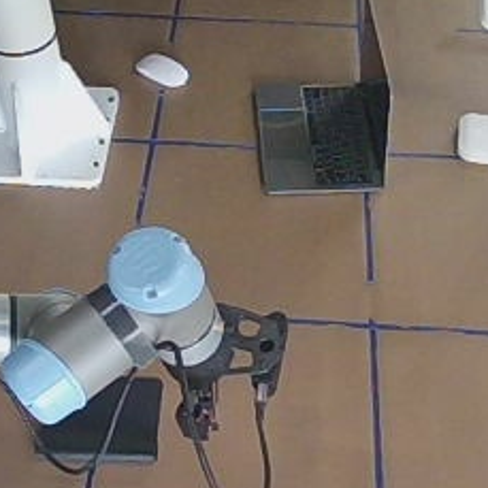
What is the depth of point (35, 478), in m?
1.089
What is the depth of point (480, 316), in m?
1.253
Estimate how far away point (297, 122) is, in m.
1.506
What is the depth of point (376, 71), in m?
1.559
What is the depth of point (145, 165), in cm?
145.0
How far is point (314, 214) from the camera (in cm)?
138.2
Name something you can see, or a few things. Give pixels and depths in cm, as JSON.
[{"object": "black mouse pad", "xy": [135, 431], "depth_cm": 112.7}, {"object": "grey laptop", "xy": [335, 135], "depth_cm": 149.5}, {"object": "white desk lamp", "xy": [482, 141], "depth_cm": 145.4}, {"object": "white computer mouse", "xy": [167, 71], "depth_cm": 156.7}]
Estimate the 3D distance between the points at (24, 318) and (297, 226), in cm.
69.1
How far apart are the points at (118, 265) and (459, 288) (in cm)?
78.5
